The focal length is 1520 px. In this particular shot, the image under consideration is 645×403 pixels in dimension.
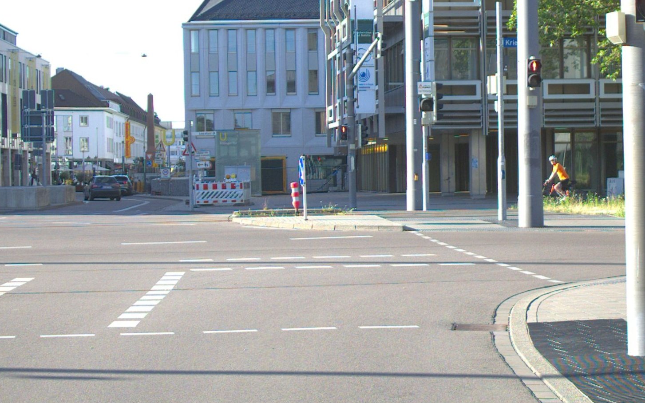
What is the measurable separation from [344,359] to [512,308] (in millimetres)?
4110

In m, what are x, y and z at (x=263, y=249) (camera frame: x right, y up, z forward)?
(-0.95, -0.77, 24.62)

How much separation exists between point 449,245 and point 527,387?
1500 centimetres

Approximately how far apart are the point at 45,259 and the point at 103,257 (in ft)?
2.80

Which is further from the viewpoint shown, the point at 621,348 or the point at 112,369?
the point at 621,348

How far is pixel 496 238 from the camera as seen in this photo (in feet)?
86.7

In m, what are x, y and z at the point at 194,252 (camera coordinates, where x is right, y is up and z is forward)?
(-2.02, -0.80, 24.04)

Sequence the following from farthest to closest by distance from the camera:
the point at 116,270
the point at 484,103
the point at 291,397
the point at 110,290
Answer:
1. the point at 484,103
2. the point at 116,270
3. the point at 110,290
4. the point at 291,397

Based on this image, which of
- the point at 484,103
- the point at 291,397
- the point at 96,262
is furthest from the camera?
the point at 484,103

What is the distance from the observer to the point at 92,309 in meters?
15.5

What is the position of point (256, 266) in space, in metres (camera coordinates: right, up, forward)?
(-0.92, -0.89, 21.24)

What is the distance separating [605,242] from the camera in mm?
25360

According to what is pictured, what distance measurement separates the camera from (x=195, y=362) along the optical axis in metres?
11.3

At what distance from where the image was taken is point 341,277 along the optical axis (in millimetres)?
19478

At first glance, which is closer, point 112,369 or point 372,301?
point 112,369

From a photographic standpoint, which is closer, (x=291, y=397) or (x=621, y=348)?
(x=291, y=397)

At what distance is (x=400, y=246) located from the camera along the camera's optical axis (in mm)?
24830

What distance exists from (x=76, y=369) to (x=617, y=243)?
1578 centimetres

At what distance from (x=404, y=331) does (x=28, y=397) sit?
14.9 feet

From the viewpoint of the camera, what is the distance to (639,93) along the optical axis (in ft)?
217

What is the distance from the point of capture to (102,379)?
10489 millimetres

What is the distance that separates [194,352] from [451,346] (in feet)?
6.84

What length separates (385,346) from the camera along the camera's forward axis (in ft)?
40.6
